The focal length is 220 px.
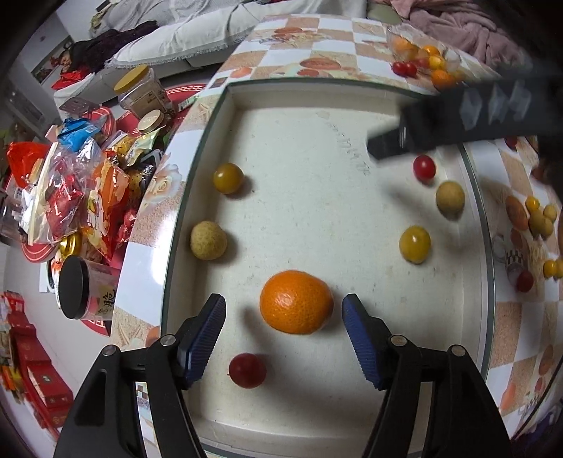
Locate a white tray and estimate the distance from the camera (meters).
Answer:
(211,141), 0.153 meters

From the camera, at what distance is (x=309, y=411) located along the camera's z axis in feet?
0.37

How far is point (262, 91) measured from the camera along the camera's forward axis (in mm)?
170

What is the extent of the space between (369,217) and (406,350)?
10.0 centimetres

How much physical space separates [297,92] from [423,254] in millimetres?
173

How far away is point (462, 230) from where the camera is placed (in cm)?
13.0

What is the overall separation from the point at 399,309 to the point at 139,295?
20.1 cm

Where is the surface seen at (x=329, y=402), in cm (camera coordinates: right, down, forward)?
(3.1, 10.7, 11.2)

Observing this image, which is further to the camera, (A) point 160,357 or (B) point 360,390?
(B) point 360,390

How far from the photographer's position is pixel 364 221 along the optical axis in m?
0.14

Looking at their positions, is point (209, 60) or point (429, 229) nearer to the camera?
point (429, 229)

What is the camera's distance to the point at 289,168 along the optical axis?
0.16 m

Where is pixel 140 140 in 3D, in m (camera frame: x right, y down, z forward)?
(-0.298, -0.208, 0.347)

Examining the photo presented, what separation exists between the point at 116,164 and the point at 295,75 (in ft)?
1.22

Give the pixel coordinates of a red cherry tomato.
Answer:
[247, 371]

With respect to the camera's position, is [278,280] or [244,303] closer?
[278,280]

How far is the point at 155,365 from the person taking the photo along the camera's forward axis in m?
0.06

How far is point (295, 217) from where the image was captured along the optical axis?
14.9cm

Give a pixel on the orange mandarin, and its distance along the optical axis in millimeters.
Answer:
(296, 302), 95 millimeters

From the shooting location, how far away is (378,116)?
0.17 m
